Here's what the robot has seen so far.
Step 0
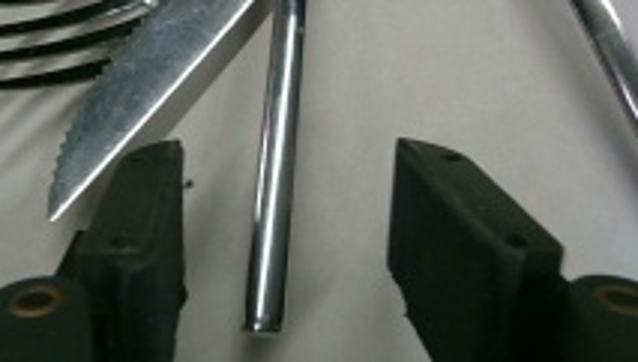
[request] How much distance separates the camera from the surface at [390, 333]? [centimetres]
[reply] ~12.6 centimetres
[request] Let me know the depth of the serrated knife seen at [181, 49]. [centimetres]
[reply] ~12.2 centimetres
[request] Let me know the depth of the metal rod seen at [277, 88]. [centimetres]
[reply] ~12.8 centimetres
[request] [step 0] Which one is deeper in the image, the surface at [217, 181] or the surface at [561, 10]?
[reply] the surface at [561, 10]
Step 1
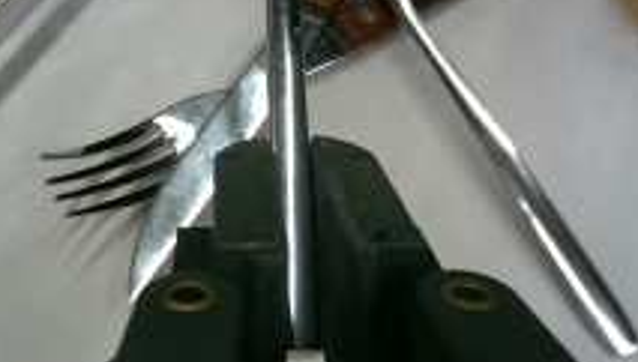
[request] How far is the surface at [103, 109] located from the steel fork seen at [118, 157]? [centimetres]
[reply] ~1.8 centimetres
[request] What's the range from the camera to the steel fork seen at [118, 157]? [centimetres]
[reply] ~18.4 centimetres
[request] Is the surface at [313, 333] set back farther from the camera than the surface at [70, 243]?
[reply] no
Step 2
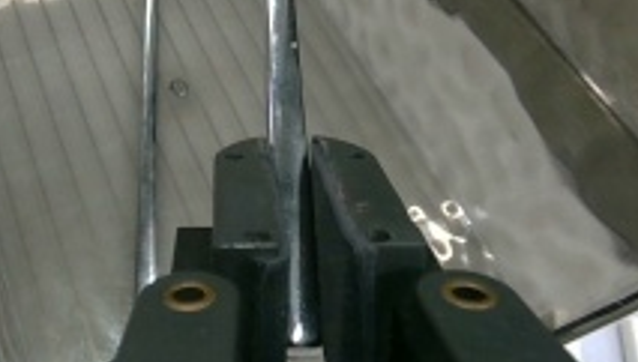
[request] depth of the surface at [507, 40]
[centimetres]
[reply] ~19.1 centimetres
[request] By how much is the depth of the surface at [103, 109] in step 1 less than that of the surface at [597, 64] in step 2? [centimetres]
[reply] 3.8 centimetres
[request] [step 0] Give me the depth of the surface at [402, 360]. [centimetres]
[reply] ~12.5 centimetres
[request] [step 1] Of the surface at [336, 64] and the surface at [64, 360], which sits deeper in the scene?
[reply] the surface at [336, 64]
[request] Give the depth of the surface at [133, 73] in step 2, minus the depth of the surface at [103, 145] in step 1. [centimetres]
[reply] 4.9 centimetres
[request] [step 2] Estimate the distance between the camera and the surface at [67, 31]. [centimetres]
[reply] ~23.5 centimetres
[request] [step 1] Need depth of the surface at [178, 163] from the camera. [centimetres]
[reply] ~18.1 centimetres
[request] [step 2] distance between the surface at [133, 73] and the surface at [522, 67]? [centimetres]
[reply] ~13.3 centimetres
